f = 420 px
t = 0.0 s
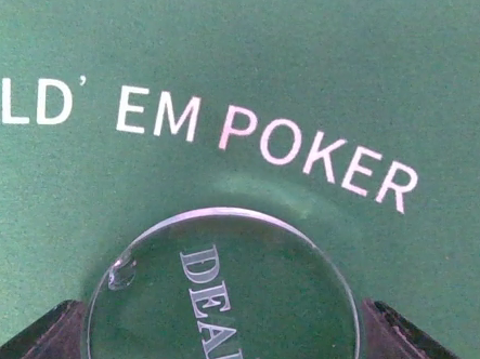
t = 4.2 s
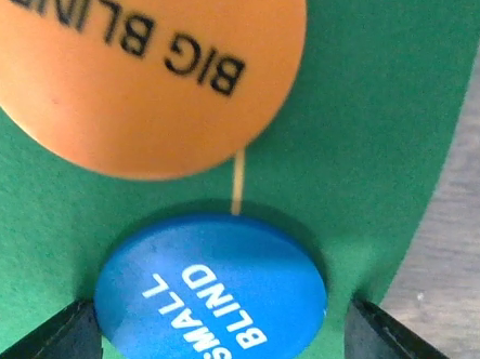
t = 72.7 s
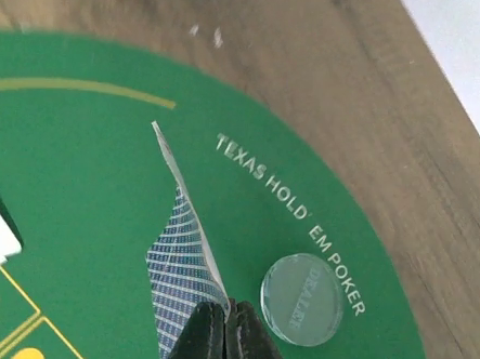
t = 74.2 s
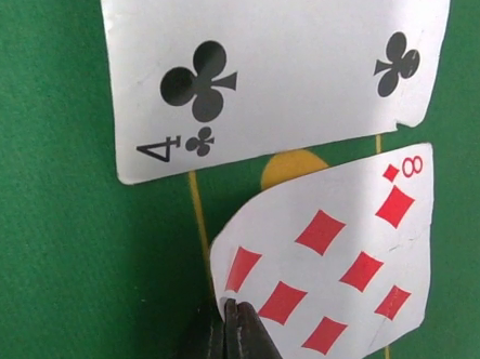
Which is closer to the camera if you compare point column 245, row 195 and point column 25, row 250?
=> point column 25, row 250
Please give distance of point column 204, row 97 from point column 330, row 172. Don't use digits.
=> four centimetres
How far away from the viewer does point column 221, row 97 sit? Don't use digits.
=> eight centimetres
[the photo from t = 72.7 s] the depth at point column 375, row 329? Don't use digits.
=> thirty-one centimetres
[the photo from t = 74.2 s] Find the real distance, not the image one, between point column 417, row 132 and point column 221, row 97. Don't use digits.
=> seven centimetres
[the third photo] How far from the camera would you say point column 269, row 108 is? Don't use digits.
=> thirty-three centimetres
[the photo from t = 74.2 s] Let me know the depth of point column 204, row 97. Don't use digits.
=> eight centimetres
